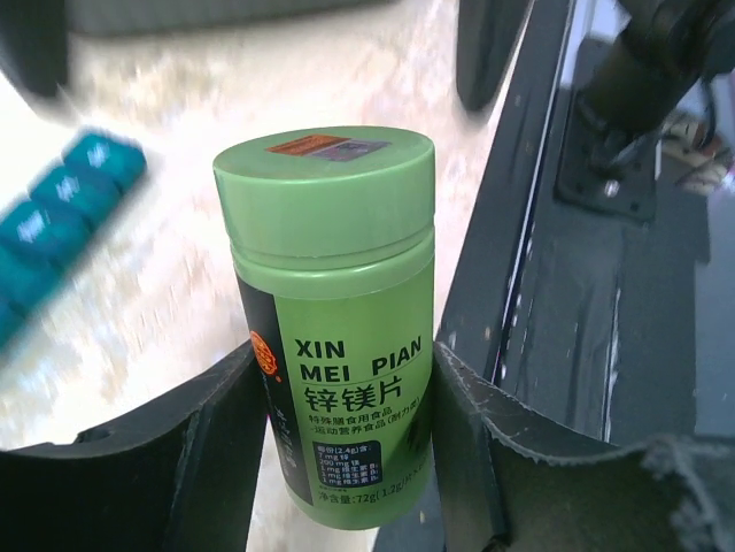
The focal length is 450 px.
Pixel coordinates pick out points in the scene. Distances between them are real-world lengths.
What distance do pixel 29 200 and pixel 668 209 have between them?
412 mm

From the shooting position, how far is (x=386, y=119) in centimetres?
34.1

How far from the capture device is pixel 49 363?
0.757ft

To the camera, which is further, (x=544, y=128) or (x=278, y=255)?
(x=544, y=128)

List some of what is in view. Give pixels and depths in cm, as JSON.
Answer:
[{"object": "green pill bottle", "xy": [327, 311], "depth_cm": 9.4}]

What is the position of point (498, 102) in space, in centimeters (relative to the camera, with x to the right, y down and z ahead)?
(10.2, -14.5, 36.6)

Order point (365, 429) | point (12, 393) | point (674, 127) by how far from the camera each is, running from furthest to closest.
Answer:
point (674, 127), point (12, 393), point (365, 429)

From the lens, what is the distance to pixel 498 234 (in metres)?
0.30

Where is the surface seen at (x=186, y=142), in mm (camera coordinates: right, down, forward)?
(-131, -95, 309)

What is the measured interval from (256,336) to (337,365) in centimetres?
2.2

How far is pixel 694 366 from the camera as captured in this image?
0.868 ft

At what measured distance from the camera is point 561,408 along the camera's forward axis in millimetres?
246

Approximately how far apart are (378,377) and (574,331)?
20.3 cm

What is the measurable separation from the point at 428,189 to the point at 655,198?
29.9cm

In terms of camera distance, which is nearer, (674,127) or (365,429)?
(365,429)

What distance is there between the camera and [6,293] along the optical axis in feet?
0.74

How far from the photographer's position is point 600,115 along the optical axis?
337 mm

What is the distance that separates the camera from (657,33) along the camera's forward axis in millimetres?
262
